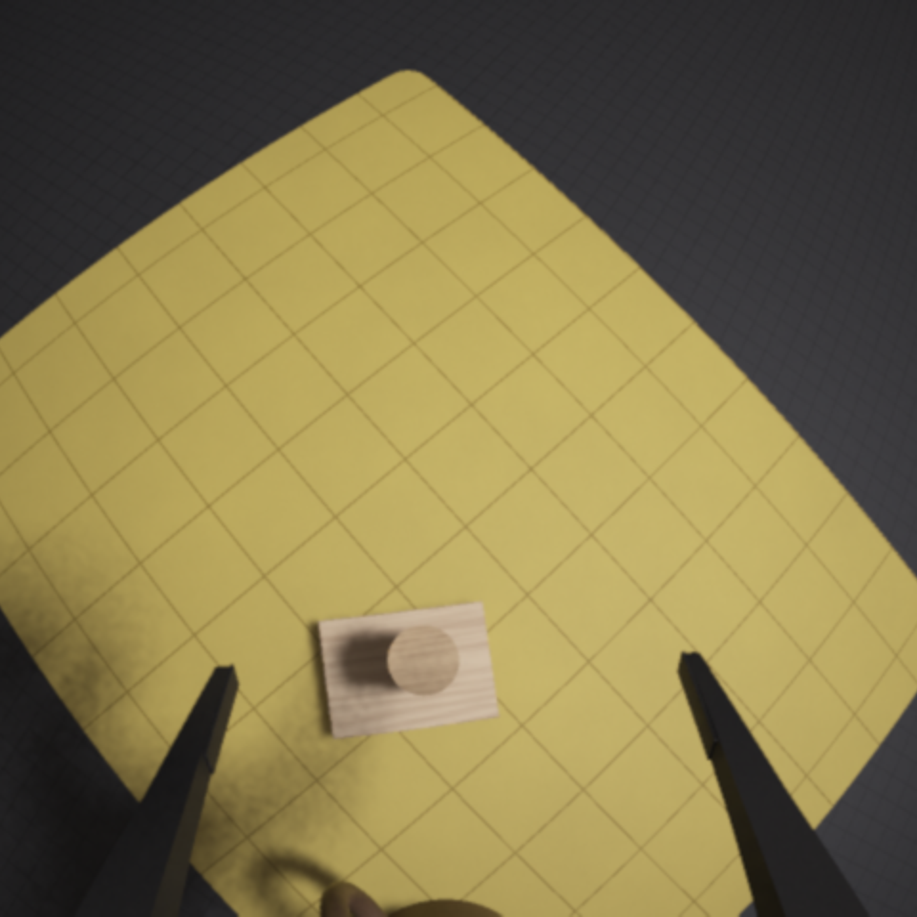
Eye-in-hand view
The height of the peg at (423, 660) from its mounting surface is 5 centimetres.
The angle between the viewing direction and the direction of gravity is 17°.
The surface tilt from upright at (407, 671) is 90°.
